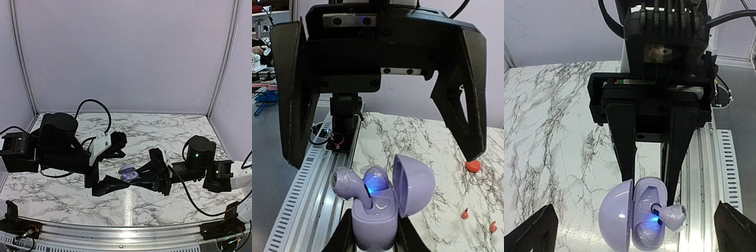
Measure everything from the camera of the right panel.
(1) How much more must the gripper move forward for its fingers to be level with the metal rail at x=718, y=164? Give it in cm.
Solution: 25.0 cm
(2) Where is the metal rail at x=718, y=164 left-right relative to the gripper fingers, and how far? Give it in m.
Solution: Right by 0.181 m
